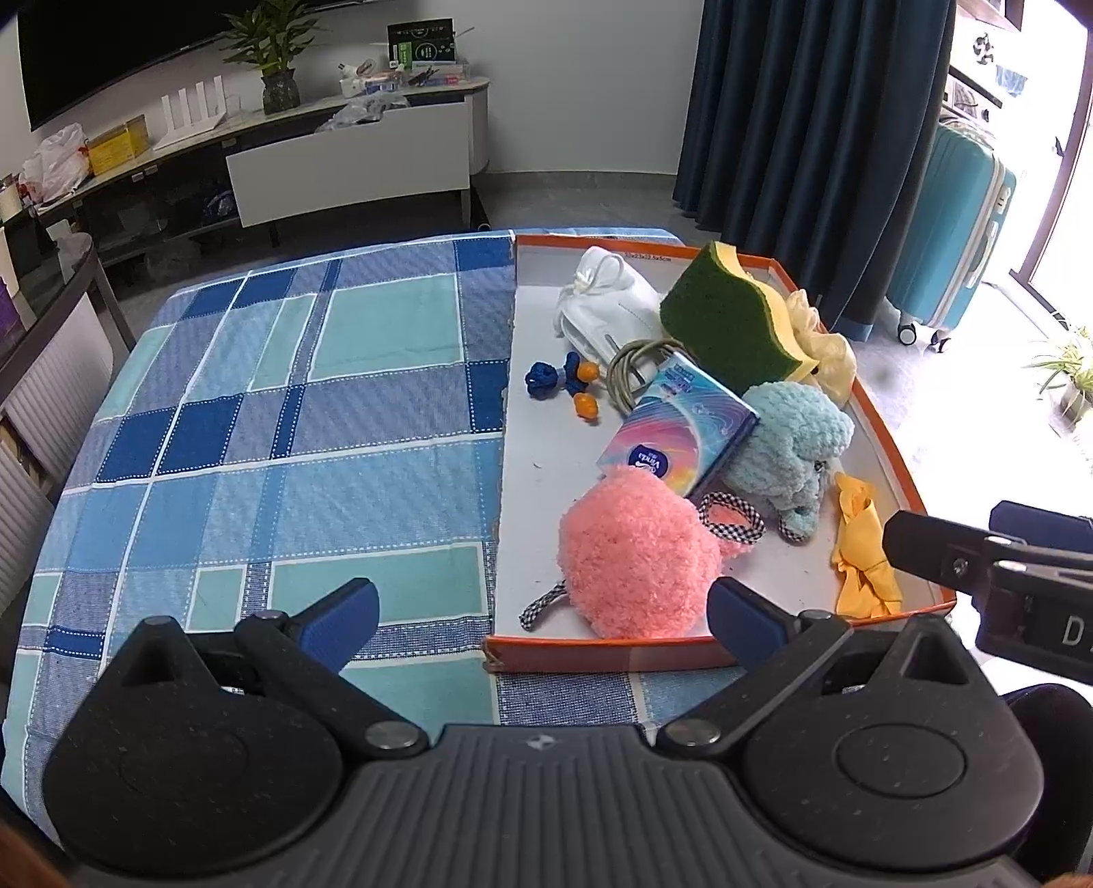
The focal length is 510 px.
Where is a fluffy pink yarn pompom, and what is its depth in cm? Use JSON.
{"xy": [632, 552], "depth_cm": 18.9}
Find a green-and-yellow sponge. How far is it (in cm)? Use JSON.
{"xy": [734, 320], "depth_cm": 28.8}
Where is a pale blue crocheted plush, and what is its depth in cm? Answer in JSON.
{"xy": [796, 436], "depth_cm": 22.5}
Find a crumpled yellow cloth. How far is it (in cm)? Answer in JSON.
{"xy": [861, 546], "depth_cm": 22.8}
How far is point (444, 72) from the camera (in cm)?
108.5
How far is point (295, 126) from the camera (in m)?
0.981
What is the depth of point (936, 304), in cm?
106.1
